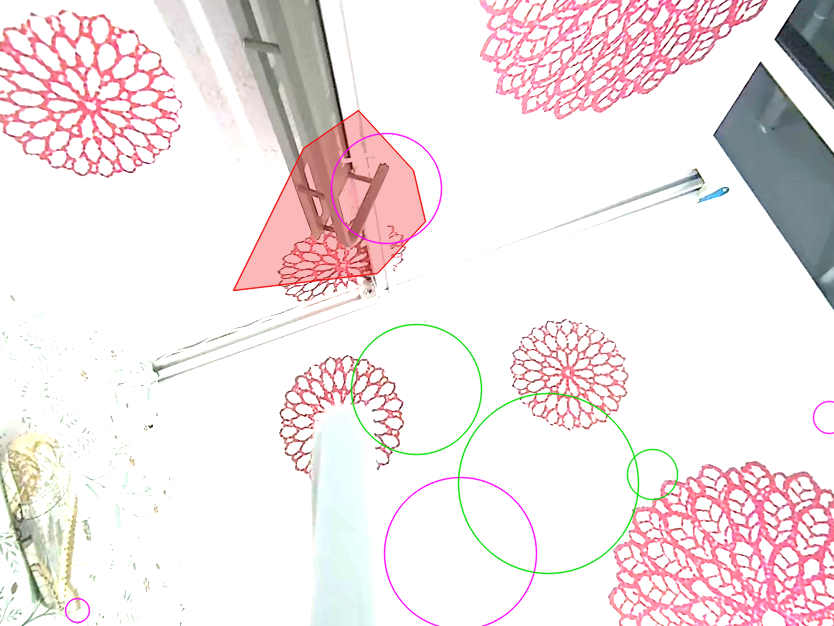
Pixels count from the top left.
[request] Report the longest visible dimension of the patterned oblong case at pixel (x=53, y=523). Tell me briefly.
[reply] 15.6 cm, roughly.
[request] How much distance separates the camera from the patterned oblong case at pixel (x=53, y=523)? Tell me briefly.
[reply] 46.1 cm.
